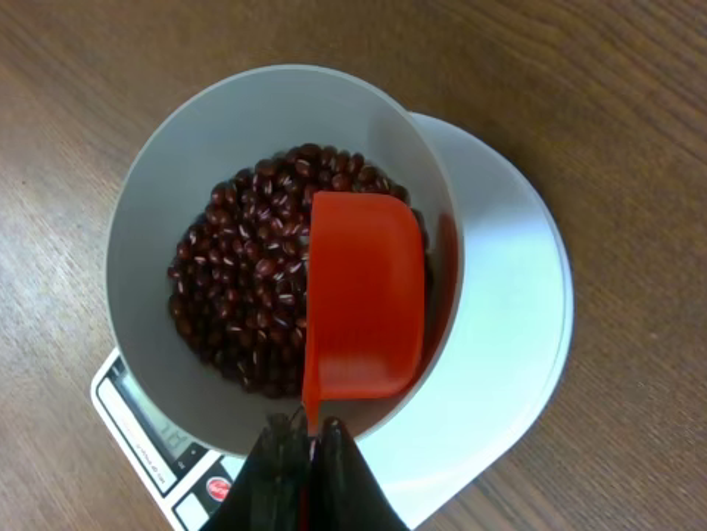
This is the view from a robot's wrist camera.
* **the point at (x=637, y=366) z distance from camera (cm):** 19.0
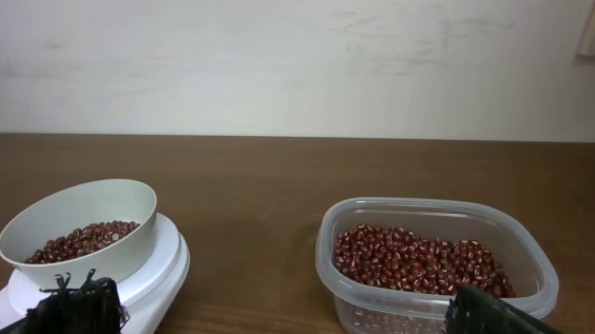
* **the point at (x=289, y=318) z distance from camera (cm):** 28.8
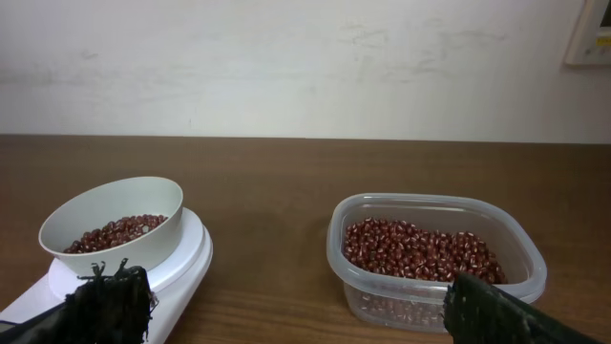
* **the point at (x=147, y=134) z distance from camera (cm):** 68.9
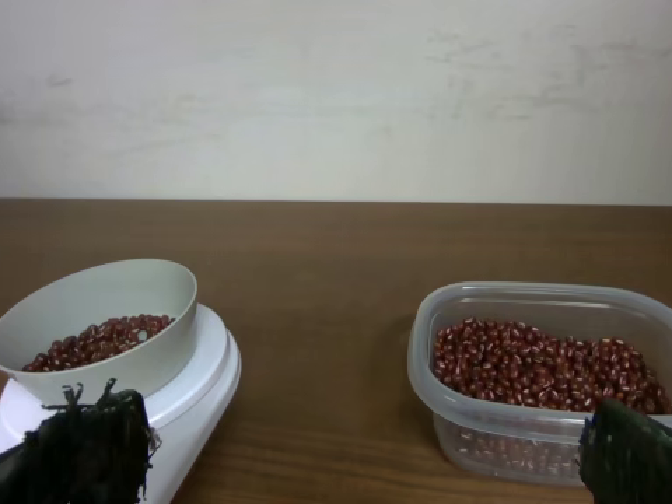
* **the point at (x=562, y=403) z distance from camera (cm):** 24.2
